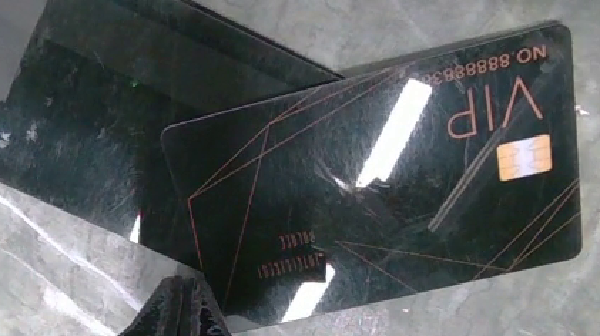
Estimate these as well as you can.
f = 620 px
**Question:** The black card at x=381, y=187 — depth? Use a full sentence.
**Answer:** The camera sees the black card at x=381, y=187 at a depth of 13.7 cm.

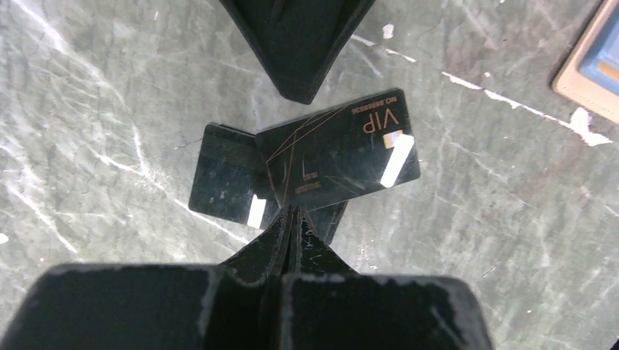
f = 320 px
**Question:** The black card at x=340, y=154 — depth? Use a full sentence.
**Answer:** The camera sees the black card at x=340, y=154 at a depth of 18.2 cm.

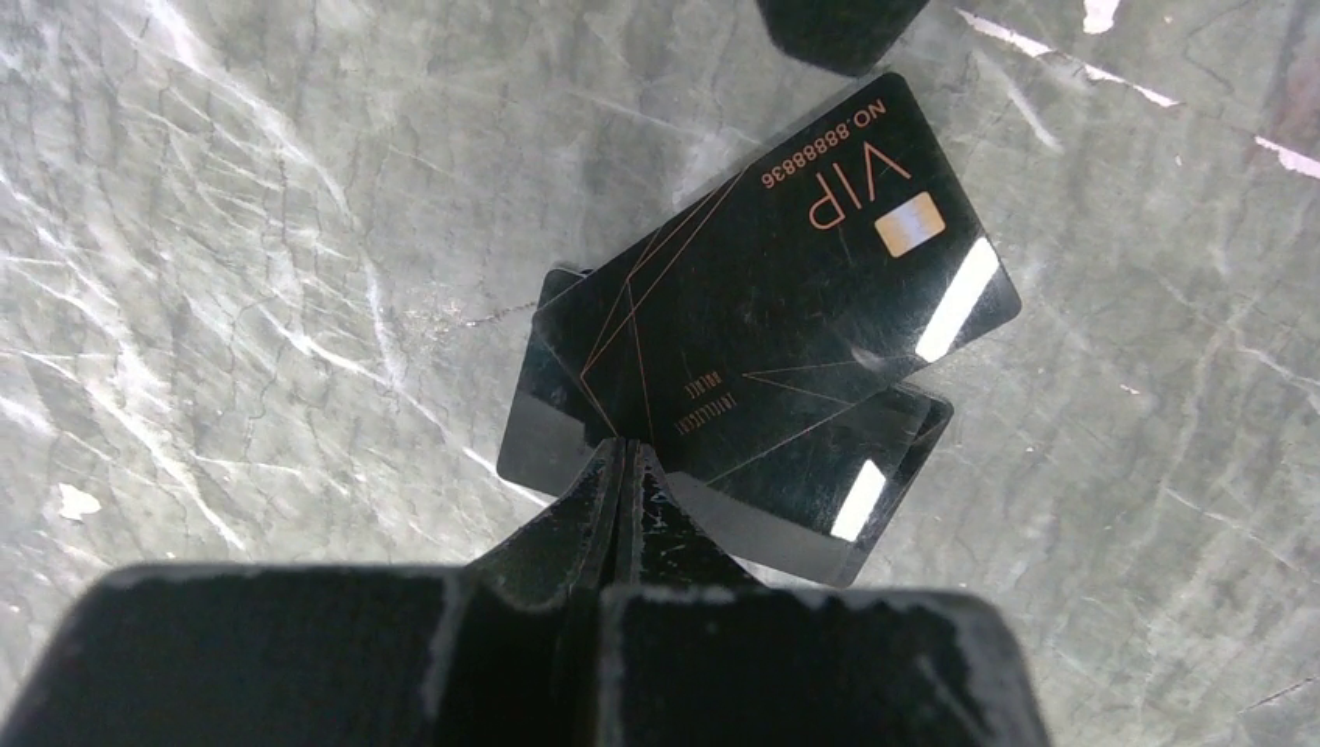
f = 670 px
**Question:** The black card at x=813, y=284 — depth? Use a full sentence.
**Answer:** The camera sees the black card at x=813, y=284 at a depth of 13.5 cm.

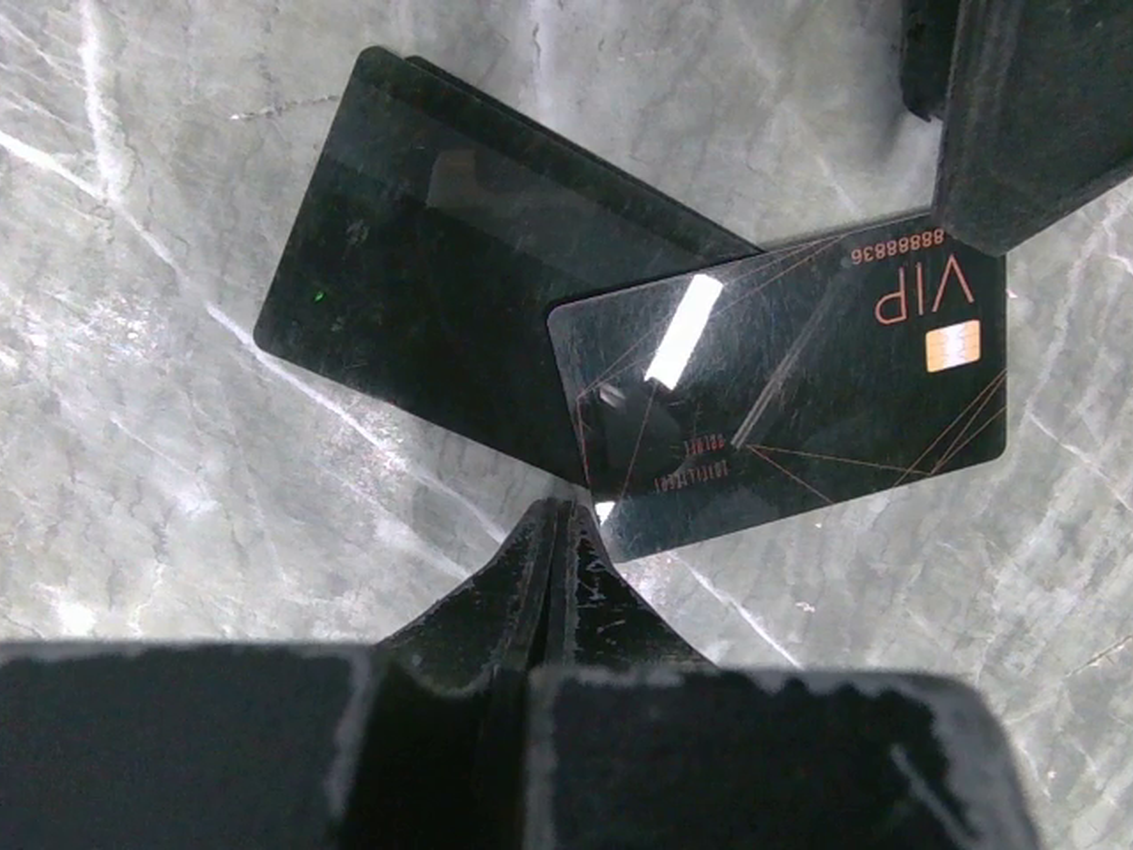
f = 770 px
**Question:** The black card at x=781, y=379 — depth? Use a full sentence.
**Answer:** The camera sees the black card at x=781, y=379 at a depth of 14.6 cm.

